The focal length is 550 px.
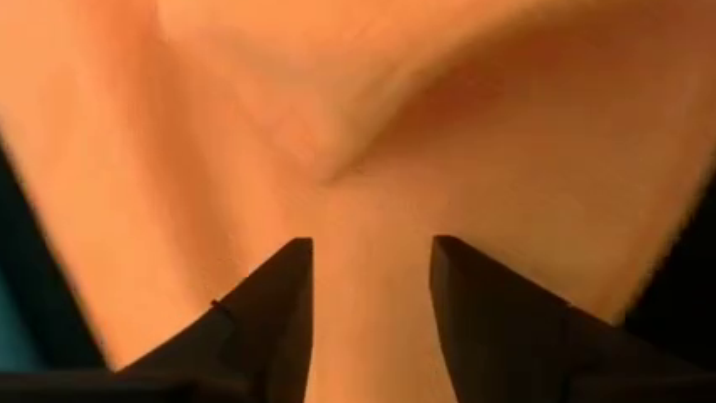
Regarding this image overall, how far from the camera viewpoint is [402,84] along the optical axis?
0.110m

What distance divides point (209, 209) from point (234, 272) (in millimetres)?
20

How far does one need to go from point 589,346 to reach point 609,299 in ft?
0.139

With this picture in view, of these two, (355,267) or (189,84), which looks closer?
(355,267)

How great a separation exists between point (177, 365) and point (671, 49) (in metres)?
0.087

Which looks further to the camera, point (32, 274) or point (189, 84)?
point (32, 274)

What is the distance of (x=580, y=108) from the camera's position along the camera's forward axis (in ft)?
0.323

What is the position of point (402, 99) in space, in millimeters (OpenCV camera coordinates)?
(9, -21, 112)

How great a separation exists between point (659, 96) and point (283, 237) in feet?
0.296

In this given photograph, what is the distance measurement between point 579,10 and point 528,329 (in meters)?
0.055

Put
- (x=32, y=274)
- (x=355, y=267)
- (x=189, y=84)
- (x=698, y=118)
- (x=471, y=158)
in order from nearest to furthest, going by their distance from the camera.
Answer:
(x=698, y=118), (x=471, y=158), (x=355, y=267), (x=189, y=84), (x=32, y=274)

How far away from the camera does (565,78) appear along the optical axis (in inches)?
3.85

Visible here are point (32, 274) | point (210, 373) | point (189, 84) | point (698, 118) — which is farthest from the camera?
point (32, 274)

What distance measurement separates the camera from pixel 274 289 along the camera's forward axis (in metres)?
0.079

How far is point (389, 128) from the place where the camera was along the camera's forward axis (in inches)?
4.65

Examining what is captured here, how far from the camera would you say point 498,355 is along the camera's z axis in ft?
0.253

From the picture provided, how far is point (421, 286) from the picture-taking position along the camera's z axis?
125mm

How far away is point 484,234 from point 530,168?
1.7 cm

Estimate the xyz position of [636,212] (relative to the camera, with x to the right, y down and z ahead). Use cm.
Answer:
(4.8, 0.2, 9.8)

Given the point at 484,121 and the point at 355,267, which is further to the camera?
the point at 355,267

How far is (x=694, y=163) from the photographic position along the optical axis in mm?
93

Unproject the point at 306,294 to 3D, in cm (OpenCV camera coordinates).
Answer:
(-0.8, 1.5, 8.6)

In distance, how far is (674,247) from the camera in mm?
98
